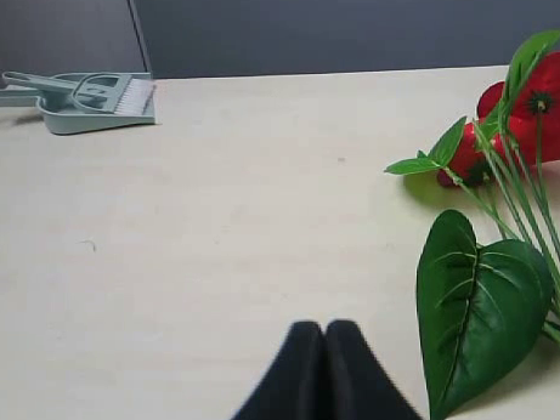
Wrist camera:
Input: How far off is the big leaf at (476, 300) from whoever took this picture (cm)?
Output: 30.8 centimetres
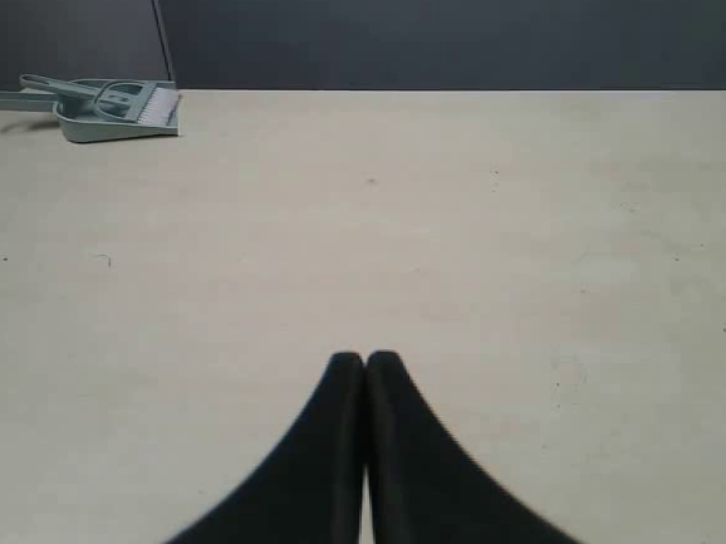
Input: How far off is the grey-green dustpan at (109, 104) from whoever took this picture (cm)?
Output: 58.3 centimetres
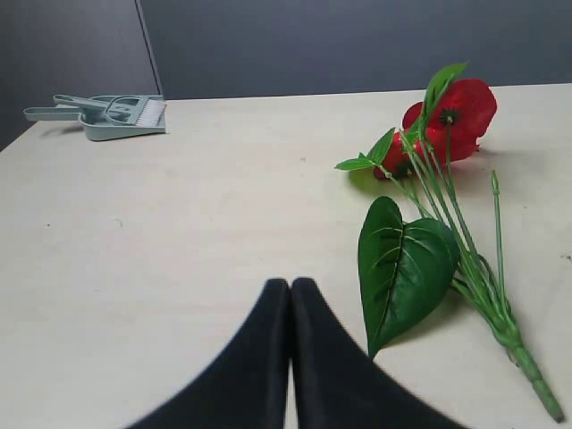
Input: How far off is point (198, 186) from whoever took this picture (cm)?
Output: 47.3 centimetres
